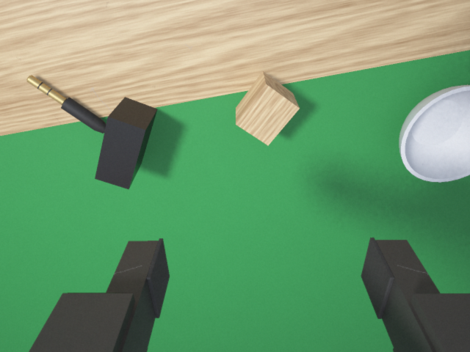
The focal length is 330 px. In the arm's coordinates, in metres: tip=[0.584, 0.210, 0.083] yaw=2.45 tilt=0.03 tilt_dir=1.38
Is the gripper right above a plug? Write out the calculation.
Plug: at (70, 106)
Where the gripper would land: (252, 121)
Offset right in the picture ≈ -0.141 m
Offset up in the picture ≈ 0.005 m
Picture right, in the arm's axes = (cos(yaw), sin(yaw)) = (cos(2.45), sin(2.45)) = (-0.770, 0.638)
Picture up, in the arm's axes = (-sin(yaw), cos(yaw)) = (-0.638, -0.770)
Move = offset right × picture right + offset up × picture up = -0.141 × (-0.770, 0.638) + 0.005 × (-0.638, -0.770) = (0.105, -0.094) m
Goal = tip + move = (0.584, 0.210) + (0.105, -0.094) = (0.689, 0.116) m
Length of the move = √(0.105² + (-0.094)²) = 0.141 m
Lined up (within 0.02 m)? 0.141 ≥ 0.02, so no
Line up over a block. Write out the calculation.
Block: at (266, 108)
Where the gripper would land: (252, 121)
Offset right in the picture ≈ 0.010 m
Offset up in the picture ≈ 0.010 m
Picture right, in the arm's axes = (cos(yaw), sin(yaw)) = (cos(2.45), sin(2.45)) = (-0.770, 0.638)
Picture up, in the arm's axes = (-sin(yaw), cos(yaw)) = (-0.638, -0.770)
Move = offset right × picture right + offset up × picture up = 0.010 × (-0.770, 0.638) + 0.010 × (-0.638, -0.770) = (-0.014, -0.001) m
Goal = tip + move = (0.584, 0.210) + (-0.014, -0.001) = (0.570, 0.209) m
Length of the move = √((-0.014)² + (-0.001)²) = 0.014 m
Already lined up (within 0.02 m)? 0.014 < 0.02, so yes
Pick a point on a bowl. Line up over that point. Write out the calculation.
Bowl: at (438, 136)
Where the gripper would land: (252, 121)
Offset right in the picture ≈ 0.158 m
Offset up in the picture ≈ -0.030 m
Picture right, in the arm's axes = (cos(yaw), sin(yaw)) = (cos(2.45), sin(2.45)) = (-0.770, 0.638)
Picture up, in the arm's axes = (-sin(yaw), cos(yaw)) = (-0.638, -0.770)
Move = offset right × picture right + offset up × picture up = 0.158 × (-0.770, 0.638) + (-0.030) × (-0.638, -0.770) = (-0.103, 0.124) m
Goal = tip + move = (0.584, 0.210) + (-0.103, 0.124) = (0.481, 0.334) m
Length of the move = √((-0.103)² + 0.124²) = 0.161 m
Already lined up (within 0.02 m)? 0.161 ≥ 0.02, so no
